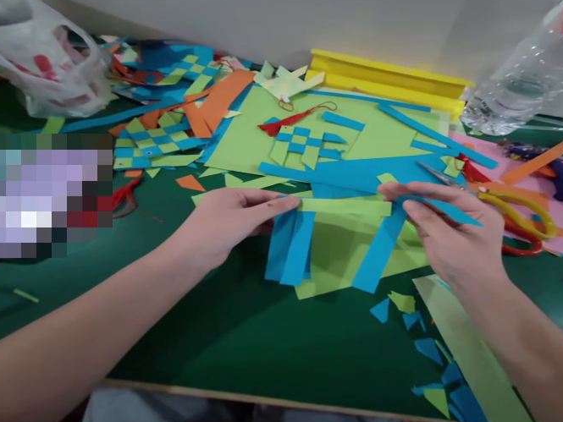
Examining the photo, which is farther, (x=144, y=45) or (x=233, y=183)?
(x=144, y=45)

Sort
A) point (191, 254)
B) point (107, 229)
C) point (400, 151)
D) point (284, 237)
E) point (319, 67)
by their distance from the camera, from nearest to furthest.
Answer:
point (191, 254) < point (284, 237) < point (107, 229) < point (400, 151) < point (319, 67)

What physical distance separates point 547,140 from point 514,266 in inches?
12.90

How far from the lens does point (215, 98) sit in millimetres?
398

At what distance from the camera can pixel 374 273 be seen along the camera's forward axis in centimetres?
20.5

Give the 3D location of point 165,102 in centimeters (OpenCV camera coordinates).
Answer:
(-15.9, -20.2, 39.8)

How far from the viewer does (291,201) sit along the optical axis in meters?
0.246

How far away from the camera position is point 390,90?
0.396 m

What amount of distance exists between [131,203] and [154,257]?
0.455 ft

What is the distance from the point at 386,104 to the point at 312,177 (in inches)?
8.37

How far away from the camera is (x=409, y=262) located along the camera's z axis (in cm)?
26.8

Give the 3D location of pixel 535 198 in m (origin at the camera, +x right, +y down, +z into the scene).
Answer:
(0.345, -0.022, 0.312)

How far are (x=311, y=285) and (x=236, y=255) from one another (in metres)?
0.084

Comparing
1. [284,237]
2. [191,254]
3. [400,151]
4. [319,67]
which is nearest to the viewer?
[191,254]

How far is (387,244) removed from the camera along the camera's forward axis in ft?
0.703

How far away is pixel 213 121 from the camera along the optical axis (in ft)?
1.235

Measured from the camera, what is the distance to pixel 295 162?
34.2 centimetres

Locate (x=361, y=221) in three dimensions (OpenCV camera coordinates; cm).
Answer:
(9.2, 1.7, 29.1)

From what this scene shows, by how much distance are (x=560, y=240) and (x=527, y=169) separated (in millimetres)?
148

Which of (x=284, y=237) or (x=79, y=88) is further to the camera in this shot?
(x=79, y=88)

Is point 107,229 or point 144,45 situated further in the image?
point 144,45

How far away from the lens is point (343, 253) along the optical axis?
10.87 inches

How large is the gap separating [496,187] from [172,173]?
0.419 m
